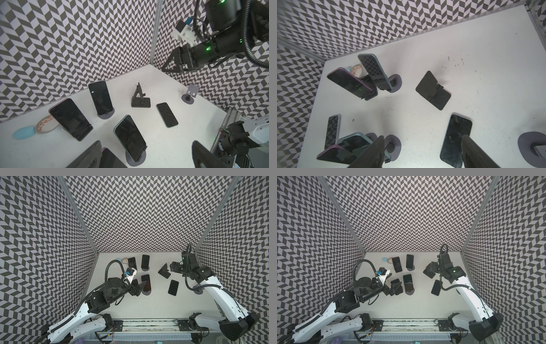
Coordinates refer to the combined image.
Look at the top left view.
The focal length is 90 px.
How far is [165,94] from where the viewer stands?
652mm

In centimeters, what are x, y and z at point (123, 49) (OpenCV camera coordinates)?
(-15.1, -28.2, 68.8)

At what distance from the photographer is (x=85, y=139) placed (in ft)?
1.336

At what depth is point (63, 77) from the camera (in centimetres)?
52.4

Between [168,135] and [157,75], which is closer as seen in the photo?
[168,135]

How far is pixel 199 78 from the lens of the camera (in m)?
0.708

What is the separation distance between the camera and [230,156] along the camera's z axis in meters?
0.401

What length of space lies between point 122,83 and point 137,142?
436 millimetres

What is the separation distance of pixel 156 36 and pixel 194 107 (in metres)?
0.617

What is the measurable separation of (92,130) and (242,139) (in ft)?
2.008

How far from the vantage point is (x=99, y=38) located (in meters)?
0.549

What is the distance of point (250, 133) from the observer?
32.3 centimetres

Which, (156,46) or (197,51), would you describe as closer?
(197,51)

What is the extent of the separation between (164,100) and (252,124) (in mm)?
378

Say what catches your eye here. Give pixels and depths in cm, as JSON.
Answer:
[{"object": "empty grey stand", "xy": [189, 94], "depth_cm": 59.3}, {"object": "tape roll", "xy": [45, 123], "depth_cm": 42.9}, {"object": "blue-edged phone", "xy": [129, 138], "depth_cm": 31.4}, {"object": "round grey stand", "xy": [143, 157], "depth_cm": 38.1}, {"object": "pink-edged phone", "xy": [109, 158], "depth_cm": 27.0}]

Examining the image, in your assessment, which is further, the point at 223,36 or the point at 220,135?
the point at 220,135

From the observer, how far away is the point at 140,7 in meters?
0.606

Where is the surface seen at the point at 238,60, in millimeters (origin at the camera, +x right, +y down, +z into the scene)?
(514, -160, 521)
